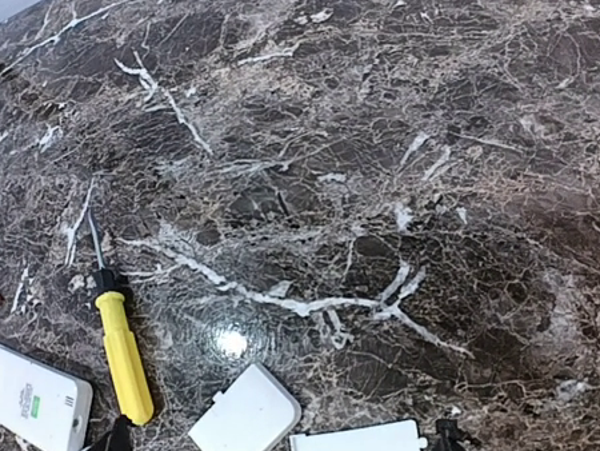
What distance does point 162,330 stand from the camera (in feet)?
0.84

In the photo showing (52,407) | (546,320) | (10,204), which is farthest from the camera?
(10,204)

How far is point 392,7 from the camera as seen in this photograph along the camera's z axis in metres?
0.28

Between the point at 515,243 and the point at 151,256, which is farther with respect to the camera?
the point at 151,256

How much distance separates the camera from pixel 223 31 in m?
0.33

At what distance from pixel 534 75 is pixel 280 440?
24.4 cm

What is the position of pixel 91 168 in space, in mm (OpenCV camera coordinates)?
(-163, -45, 330)

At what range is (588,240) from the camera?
19.4cm

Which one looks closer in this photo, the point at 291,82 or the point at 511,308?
the point at 511,308

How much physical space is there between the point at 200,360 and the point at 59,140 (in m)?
0.25

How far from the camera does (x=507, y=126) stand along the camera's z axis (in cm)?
22.9

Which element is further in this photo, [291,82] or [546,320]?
[291,82]

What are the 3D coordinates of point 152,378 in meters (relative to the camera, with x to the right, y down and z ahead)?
(-0.086, 0.090, 0.248)

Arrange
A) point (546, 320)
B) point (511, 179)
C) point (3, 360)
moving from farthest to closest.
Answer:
point (3, 360) → point (511, 179) → point (546, 320)

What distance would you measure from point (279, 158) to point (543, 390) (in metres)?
0.19

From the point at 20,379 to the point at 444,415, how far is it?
26.9 cm

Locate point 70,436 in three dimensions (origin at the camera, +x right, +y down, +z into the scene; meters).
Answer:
(-0.139, 0.130, 0.234)

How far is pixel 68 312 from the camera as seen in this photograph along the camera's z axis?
288 mm

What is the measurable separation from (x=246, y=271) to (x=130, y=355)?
84 mm

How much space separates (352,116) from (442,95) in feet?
0.18

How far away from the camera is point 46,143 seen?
14.43 inches

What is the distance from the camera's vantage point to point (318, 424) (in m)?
0.21

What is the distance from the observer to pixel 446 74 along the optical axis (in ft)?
0.83
